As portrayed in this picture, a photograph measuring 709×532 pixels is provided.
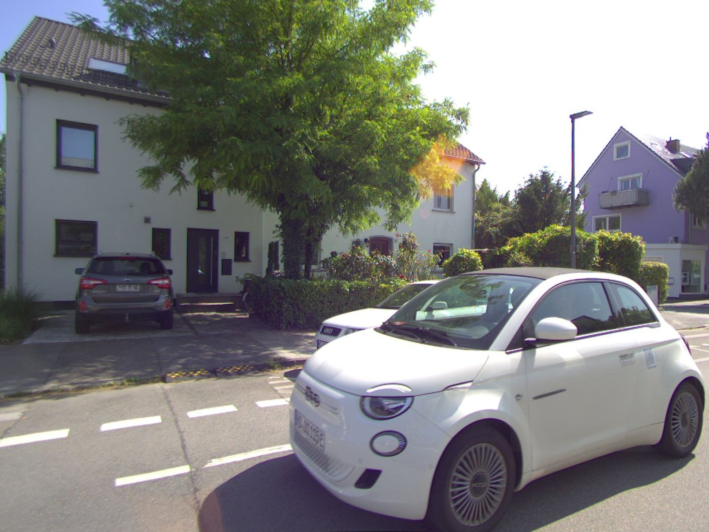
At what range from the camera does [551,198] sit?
1926 cm

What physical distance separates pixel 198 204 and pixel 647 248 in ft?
93.6

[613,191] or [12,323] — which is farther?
[613,191]

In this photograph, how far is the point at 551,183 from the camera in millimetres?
19377

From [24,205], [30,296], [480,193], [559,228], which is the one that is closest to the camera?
[30,296]

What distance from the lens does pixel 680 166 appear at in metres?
30.7

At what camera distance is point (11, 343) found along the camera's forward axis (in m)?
7.40

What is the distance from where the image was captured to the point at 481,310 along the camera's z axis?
334 cm

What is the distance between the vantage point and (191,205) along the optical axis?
1508cm

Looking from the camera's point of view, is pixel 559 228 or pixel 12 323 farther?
pixel 559 228

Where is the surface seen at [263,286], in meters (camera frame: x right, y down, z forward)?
(-2.25, 0.49, 10.97)

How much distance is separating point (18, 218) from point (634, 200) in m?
37.6

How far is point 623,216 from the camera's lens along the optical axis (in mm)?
33852

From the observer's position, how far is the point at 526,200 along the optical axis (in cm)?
2022

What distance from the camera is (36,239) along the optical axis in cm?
1323

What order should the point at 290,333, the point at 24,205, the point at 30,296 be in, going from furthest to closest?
the point at 24,205, the point at 30,296, the point at 290,333

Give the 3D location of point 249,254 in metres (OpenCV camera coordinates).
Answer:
(-3.76, -0.41, 16.01)

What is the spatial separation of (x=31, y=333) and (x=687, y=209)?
124ft

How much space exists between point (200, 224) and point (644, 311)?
47.1 ft

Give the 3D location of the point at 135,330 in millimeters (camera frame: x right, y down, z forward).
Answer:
(-4178, 1199, 8632)

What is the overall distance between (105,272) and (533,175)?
17917 millimetres

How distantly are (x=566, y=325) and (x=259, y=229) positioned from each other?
14211 millimetres

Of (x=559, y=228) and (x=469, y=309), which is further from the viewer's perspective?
(x=559, y=228)
